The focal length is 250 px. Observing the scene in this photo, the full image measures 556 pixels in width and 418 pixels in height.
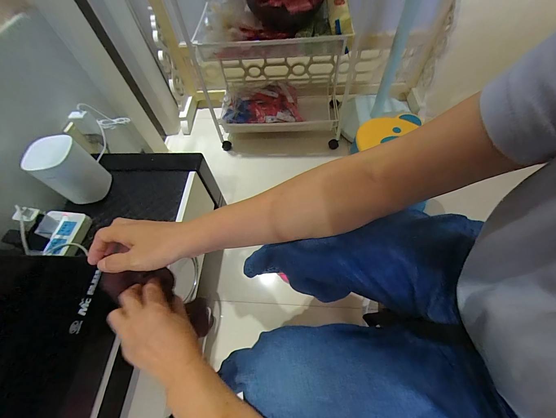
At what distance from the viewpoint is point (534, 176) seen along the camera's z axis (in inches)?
8.74

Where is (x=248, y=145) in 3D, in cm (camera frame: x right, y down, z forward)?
(-12.0, -25.9, 102.9)

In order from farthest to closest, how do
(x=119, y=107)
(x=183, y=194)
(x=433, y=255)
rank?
(x=119, y=107) → (x=183, y=194) → (x=433, y=255)

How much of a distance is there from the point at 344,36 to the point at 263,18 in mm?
221

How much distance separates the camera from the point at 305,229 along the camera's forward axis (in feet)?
0.951

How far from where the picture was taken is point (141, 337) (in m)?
0.294

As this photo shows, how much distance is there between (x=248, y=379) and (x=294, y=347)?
0.062m

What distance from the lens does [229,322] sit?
70.5 cm

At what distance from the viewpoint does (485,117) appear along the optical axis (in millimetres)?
209

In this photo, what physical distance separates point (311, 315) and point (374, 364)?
1.429 feet

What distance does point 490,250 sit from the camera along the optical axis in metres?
0.264

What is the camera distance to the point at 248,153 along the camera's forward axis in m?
1.037

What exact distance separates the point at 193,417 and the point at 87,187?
530 mm

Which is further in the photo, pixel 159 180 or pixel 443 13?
pixel 443 13

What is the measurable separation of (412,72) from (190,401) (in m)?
1.224

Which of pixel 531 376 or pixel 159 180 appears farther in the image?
pixel 159 180

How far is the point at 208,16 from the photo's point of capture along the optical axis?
66.6 centimetres

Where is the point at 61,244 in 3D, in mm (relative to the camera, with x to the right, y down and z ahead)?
(-449, 73, 518)

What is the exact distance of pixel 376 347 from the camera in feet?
1.035

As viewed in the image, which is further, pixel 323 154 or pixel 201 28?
pixel 323 154

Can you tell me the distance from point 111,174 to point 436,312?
2.394 ft

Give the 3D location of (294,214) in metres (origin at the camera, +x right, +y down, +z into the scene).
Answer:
(0.018, 0.006, 0.284)

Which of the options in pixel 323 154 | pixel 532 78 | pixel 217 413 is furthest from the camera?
pixel 323 154
